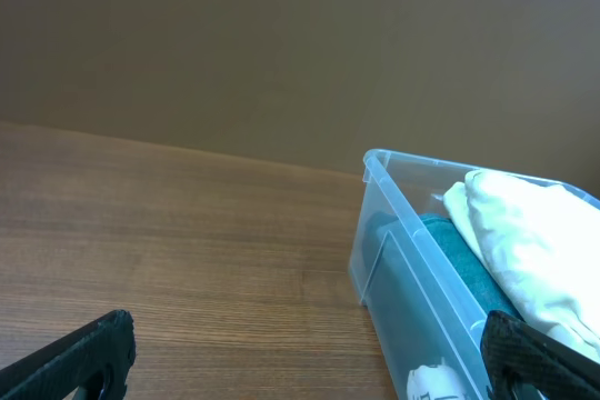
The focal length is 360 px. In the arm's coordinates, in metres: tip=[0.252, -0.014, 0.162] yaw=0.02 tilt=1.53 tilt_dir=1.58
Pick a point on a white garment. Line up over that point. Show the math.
White garment: at (578, 270)
Going straight down, the gripper lands: below the picture
Error right in the picture ~ 0.188 m
Error up in the picture ~ 0.117 m
Picture right, in the arm's axes = (cos(yaw), sin(yaw)) = (cos(0.02), sin(0.02)) = (1.000, 0.020)
Picture up, in the arm's axes = (-sin(yaw), cos(yaw)) = (-0.020, 1.000)
Move = error right * picture right + error up * picture up = 0.188 * (1.000, 0.020) + 0.117 * (-0.020, 1.000) = (0.186, 0.121) m
New position = tip + move = (0.252, -0.014) + (0.186, 0.121) = (0.438, 0.107) m
Length of the move = sqrt(0.186**2 + 0.121**2) = 0.222 m
Lined up already (within 0.02 m)? 0.222 >= 0.02, so no
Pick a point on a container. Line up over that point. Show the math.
Container: at (427, 315)
Going straight down, the gripper lands: below the picture
Error right in the picture ~ 0.102 m
Error up in the picture ~ 0.111 m
Picture right, in the arm's axes = (cos(yaw), sin(yaw)) = (cos(0.02), sin(0.02)) = (1.000, 0.020)
Picture up, in the arm's axes = (-sin(yaw), cos(yaw)) = (-0.020, 1.000)
Move = error right * picture right + error up * picture up = 0.102 * (1.000, 0.020) + 0.111 * (-0.020, 1.000) = (0.100, 0.113) m
New position = tip + move = (0.252, -0.014) + (0.100, 0.113) = (0.352, 0.099) m
Length of the move = sqrt(0.100**2 + 0.113**2) = 0.151 m
Lined up already (within 0.02 m)? 0.151 >= 0.02, so no
